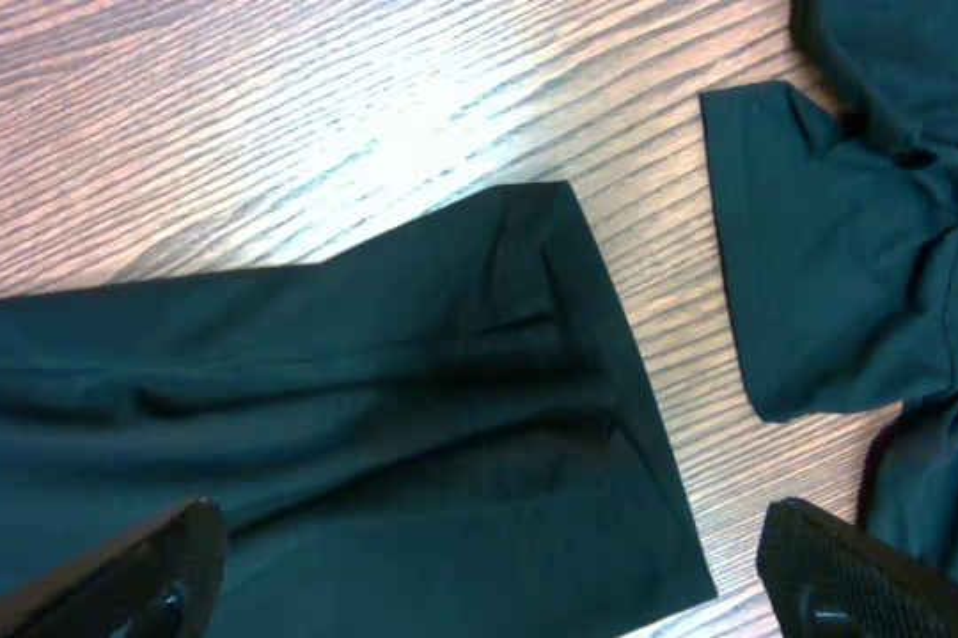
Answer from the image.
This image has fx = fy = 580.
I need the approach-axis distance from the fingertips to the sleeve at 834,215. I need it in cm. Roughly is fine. Estimated 19 cm.
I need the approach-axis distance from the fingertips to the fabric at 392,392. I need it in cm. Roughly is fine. Estimated 16 cm.
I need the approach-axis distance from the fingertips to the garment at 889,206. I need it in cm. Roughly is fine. Estimated 19 cm.
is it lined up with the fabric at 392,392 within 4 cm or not No.
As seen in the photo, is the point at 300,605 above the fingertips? No.
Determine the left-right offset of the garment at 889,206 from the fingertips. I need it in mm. 184 mm right, more or less.
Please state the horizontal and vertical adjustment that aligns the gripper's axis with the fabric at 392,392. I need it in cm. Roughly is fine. Move 5 cm left and 7 cm down.
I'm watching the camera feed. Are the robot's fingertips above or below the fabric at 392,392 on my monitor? In the image, the robot's fingertips are below the fabric at 392,392.
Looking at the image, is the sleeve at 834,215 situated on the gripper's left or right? I'd say right.
